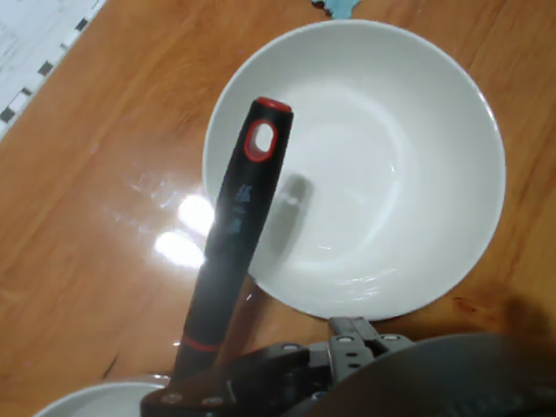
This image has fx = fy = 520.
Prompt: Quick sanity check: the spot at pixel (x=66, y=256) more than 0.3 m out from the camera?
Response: Yes.

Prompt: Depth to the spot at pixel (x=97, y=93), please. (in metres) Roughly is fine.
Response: 0.38 m.

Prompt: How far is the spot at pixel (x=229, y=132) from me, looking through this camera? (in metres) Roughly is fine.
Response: 0.34 m.

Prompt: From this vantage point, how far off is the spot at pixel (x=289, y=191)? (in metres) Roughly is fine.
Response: 0.38 m.

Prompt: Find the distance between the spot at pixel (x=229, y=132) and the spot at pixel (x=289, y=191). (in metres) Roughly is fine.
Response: 0.07 m.

